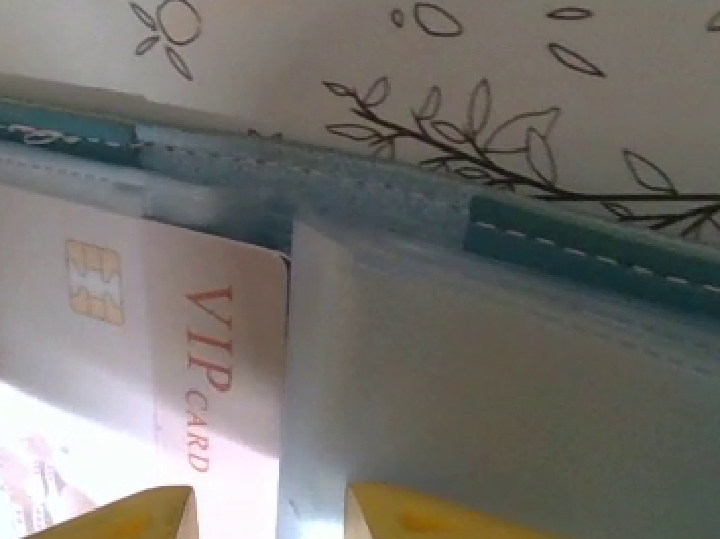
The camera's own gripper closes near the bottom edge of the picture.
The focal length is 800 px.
three-part TCP move to the white VIP card at (123, 334)	2.0 cm left, 1.2 cm up and 2.2 cm forward.
